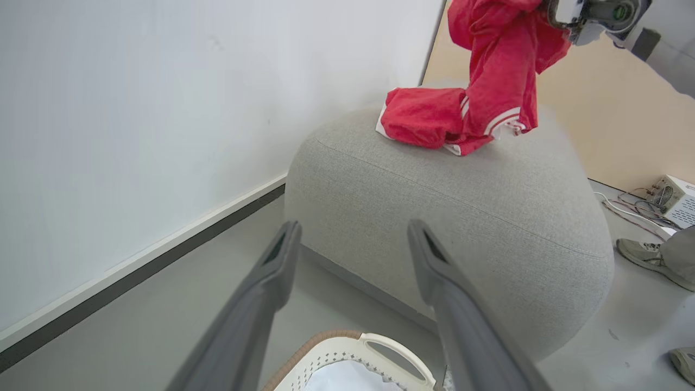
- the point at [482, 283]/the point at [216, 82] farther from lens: point at [216, 82]
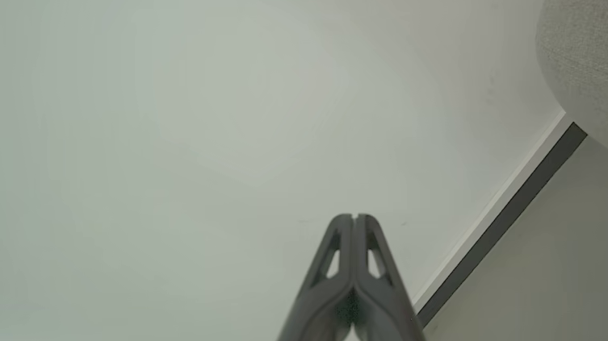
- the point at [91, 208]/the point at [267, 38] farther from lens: point at [91, 208]
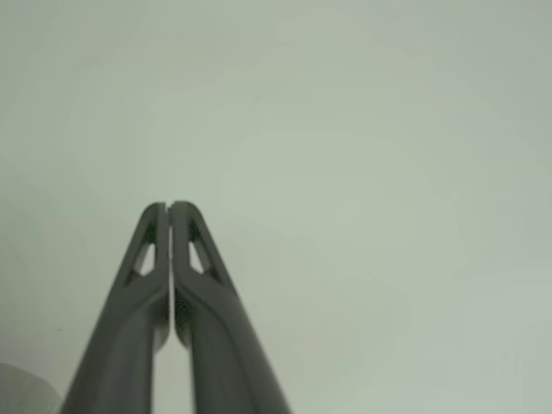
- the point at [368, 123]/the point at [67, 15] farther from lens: point at [368, 123]
